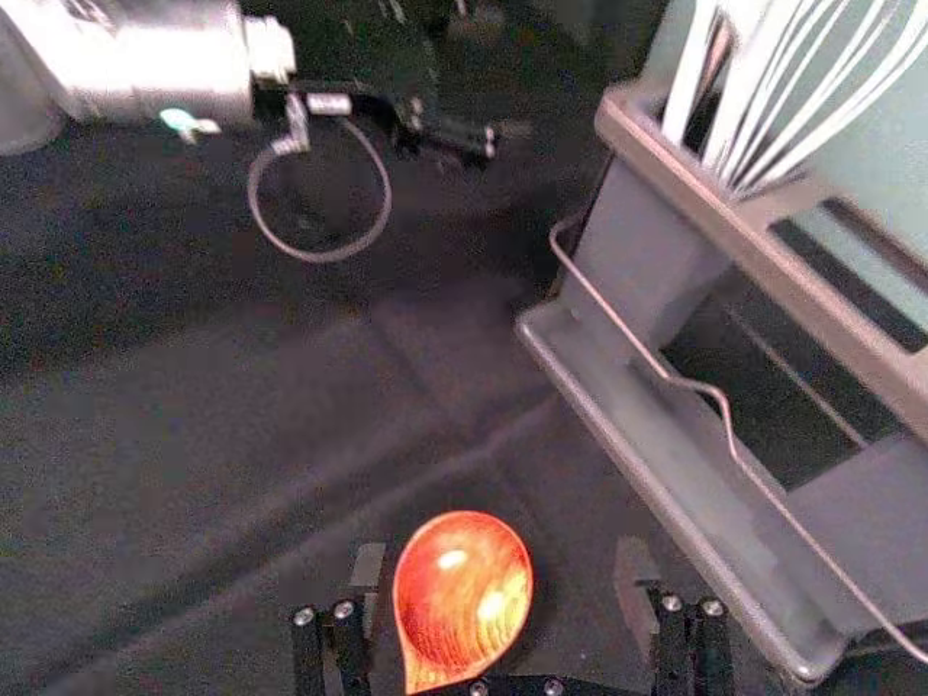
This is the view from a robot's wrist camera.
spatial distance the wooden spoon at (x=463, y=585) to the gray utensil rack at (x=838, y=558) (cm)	16
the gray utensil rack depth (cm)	23
